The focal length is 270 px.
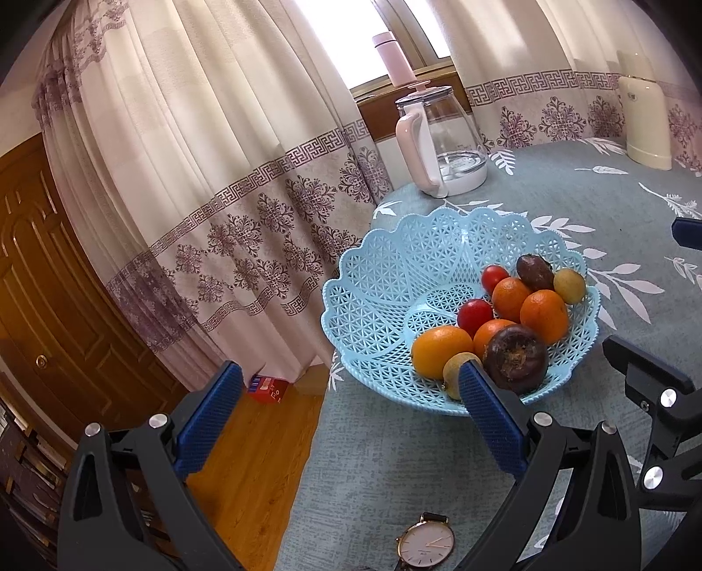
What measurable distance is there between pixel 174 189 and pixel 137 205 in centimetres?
24.8

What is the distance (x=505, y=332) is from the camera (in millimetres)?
140

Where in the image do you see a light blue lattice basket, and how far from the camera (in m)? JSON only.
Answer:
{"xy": [386, 281], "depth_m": 0.259}

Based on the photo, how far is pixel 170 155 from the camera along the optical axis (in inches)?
26.79

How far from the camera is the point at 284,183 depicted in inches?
26.65

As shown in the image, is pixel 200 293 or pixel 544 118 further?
pixel 200 293

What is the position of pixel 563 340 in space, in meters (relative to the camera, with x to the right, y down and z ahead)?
(0.148, 0.036, 0.140)

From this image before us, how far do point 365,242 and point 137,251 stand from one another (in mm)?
1230

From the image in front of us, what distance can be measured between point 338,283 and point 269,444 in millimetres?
1111

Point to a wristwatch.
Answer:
(426, 547)

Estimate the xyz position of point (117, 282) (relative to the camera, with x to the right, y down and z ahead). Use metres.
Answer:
(-1.095, -0.026, 0.935)

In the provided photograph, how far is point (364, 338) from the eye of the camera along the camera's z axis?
0.682 ft

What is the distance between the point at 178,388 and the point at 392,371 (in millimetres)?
1700

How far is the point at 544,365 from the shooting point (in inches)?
4.63

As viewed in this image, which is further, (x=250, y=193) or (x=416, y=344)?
(x=250, y=193)

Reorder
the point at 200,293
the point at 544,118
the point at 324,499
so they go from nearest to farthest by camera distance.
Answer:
the point at 324,499, the point at 544,118, the point at 200,293

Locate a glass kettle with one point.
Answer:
[443,141]

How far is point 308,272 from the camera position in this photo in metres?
0.82

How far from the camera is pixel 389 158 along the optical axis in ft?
2.15

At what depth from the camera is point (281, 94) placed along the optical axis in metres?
0.52

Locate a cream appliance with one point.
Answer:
(645,123)
